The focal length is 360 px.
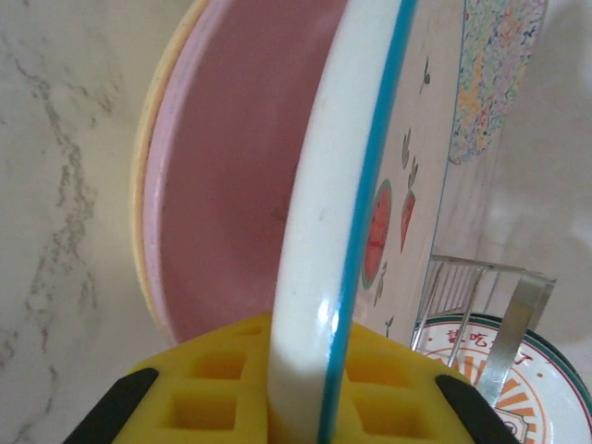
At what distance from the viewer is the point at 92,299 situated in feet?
0.413

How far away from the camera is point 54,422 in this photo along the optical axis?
12.9 centimetres

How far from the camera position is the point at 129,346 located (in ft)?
0.471

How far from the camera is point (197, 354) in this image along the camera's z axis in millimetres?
69

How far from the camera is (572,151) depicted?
43.9cm

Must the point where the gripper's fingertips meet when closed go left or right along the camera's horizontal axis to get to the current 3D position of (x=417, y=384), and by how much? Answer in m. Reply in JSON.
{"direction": "right", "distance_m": 0.019}

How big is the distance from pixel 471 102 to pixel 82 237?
32.6 centimetres

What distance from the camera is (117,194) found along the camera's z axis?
0.122 meters

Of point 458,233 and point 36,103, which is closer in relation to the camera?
point 36,103

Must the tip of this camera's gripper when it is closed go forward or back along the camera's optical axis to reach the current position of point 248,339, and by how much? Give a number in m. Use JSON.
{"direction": "back", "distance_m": 0.021}

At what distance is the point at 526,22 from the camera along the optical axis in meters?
0.371

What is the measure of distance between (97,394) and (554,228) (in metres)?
0.564

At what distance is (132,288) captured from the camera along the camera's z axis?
0.137 meters

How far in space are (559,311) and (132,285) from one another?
626 mm

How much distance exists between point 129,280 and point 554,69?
0.498 meters

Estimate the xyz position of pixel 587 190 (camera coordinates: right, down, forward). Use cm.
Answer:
(36.5, -3.8, 44.6)

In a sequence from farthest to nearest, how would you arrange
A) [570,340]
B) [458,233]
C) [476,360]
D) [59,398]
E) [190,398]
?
[570,340] > [458,233] > [476,360] > [59,398] > [190,398]

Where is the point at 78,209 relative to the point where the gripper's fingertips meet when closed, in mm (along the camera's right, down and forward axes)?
(-70, -33, 19)

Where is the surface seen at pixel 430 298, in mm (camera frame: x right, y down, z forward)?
(112, 64, 297)

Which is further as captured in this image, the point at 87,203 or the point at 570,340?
the point at 570,340

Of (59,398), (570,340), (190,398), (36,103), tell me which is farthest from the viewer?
(570,340)

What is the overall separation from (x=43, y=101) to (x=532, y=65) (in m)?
0.503

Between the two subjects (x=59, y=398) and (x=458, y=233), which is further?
(x=458, y=233)

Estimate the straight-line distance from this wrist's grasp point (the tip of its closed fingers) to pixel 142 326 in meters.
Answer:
0.081

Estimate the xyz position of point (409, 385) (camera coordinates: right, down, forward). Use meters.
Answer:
(0.019, 0.028, 0.060)

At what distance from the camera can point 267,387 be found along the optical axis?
58mm

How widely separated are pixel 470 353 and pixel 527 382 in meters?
0.044
